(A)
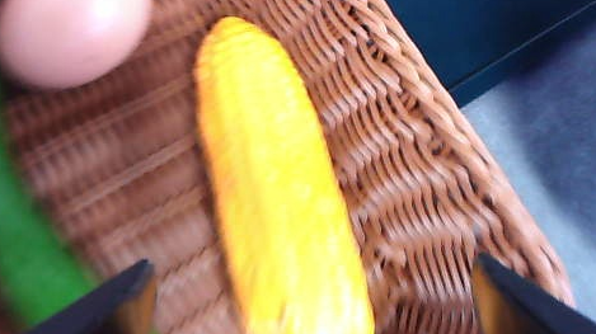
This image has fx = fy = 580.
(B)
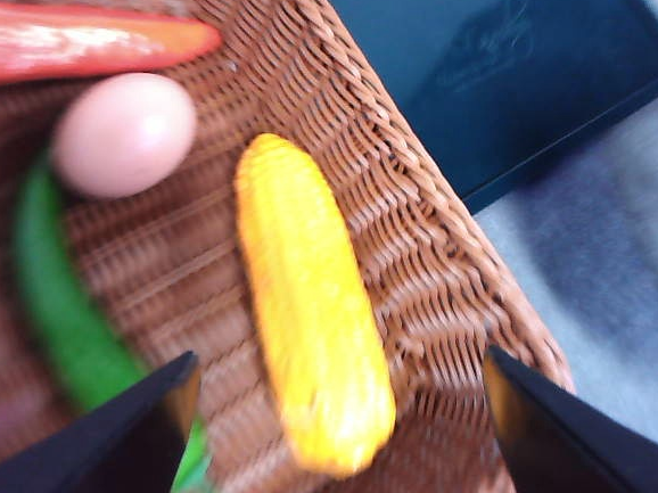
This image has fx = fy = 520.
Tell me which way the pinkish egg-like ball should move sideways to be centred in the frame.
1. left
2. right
2.
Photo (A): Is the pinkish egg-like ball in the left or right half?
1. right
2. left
2.
